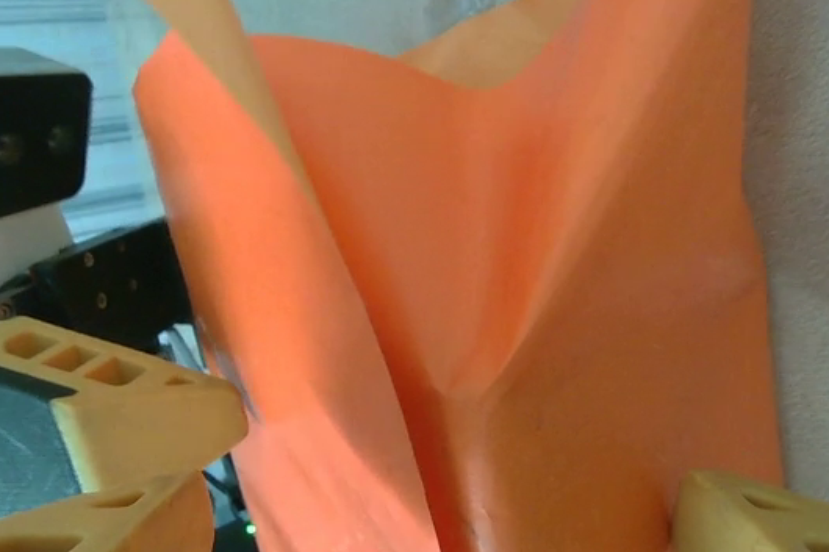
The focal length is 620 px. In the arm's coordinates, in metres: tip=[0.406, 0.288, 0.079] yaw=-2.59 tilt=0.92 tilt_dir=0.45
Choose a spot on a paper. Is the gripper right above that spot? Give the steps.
Paper: at (491, 335)
Going straight down, the gripper lands at: (442, 498)
Gap right in the image ≈ 0.004 m
Gap up in the image ≈ 0.027 m
Image right, in the arm's axes = (cos(yaw), sin(yaw)) = (cos(-2.59), sin(-2.59)) = (-0.852, -0.524)
Image up, in the arm's axes = (-sin(yaw), cos(yaw)) = (0.524, -0.852)
Move = gap right × image right + gap up × image up = 0.004 × (-0.852, -0.524) + 0.027 × (0.524, -0.852) = (0.011, -0.025) m
New position = tip + move = (0.406, 0.288) + (0.011, -0.025) = (0.417, 0.263) m
Distance to move = √(0.011² + (-0.025)²) = 0.027 m
Lined up (within 0.02 m)? 0.027 ≥ 0.02, so no
